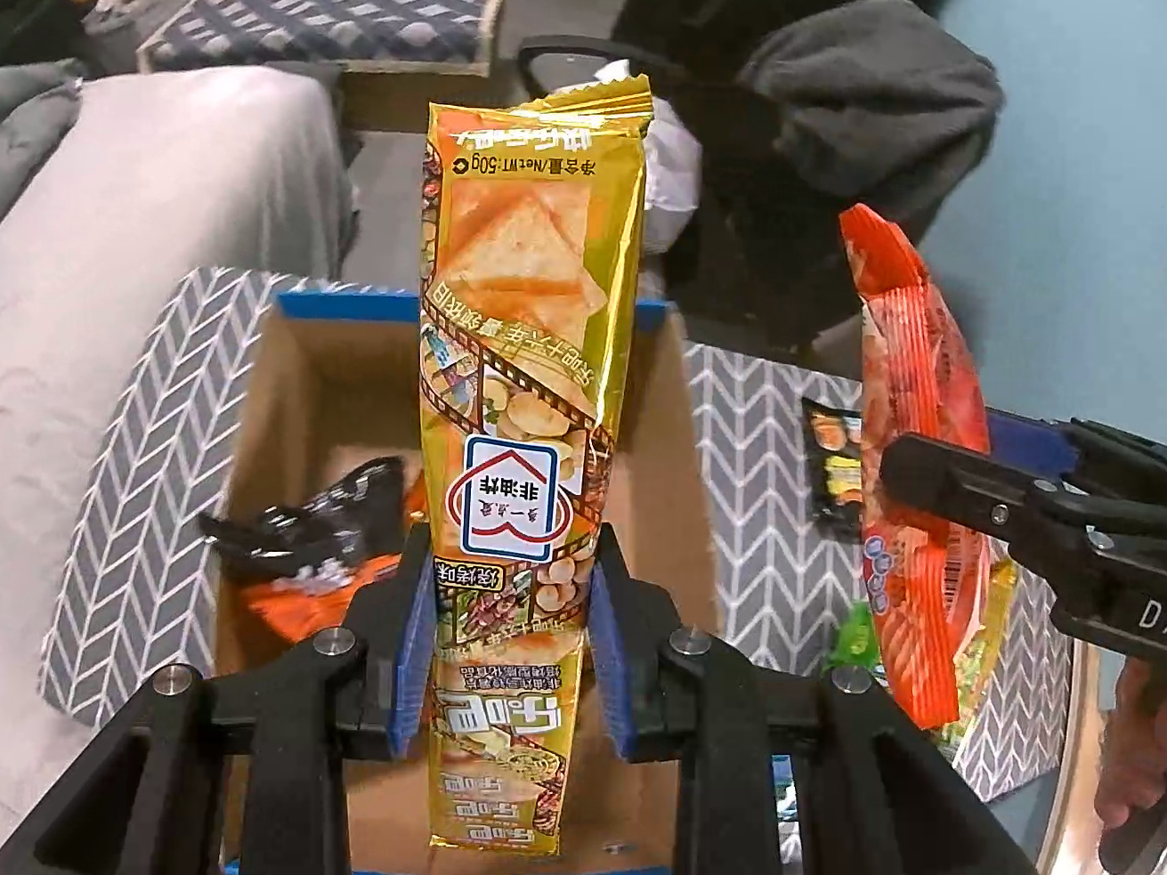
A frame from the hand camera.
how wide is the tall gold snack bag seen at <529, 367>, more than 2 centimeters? Yes
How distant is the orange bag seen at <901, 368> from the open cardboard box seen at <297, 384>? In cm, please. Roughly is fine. 30 centimeters
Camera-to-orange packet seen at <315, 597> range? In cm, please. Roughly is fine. 21 centimeters
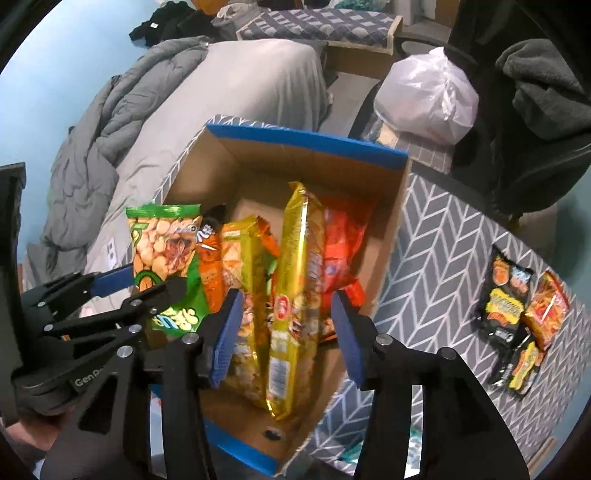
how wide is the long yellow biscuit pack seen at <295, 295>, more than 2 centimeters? Yes
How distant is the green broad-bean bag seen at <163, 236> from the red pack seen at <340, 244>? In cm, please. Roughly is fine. 16 centimeters
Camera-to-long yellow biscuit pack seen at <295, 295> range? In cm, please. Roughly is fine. 18 centimeters
